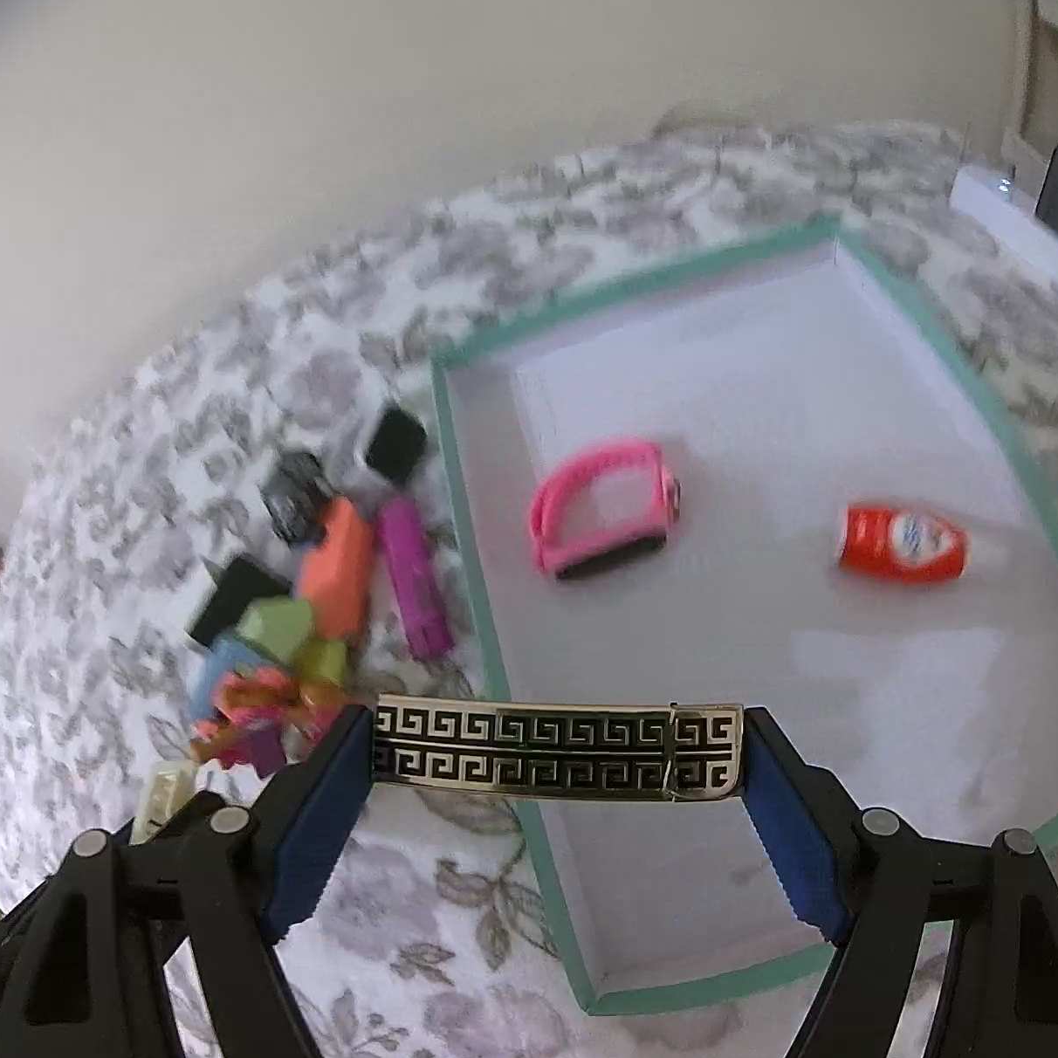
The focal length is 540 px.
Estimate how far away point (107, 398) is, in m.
0.48
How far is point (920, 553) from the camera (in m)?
0.16
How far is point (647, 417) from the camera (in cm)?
23.2
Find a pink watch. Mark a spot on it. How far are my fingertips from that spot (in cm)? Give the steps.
Where the fingertips would meet: at (553, 712), depth ≈ 12.9 cm
Pink watch: at (643, 535), depth ≈ 20.0 cm
Ahead = object depth - fingertip depth = 20.0 - 12.9 = 7.1 cm
Right of the fingertips ≈ 3.5 cm
Down from the fingertips ≈ -4.8 cm
Straight-line distance = √(ahead² + right² + down²) = √(7.1² + 3.5² + (-4.8)²) = 9.3 cm
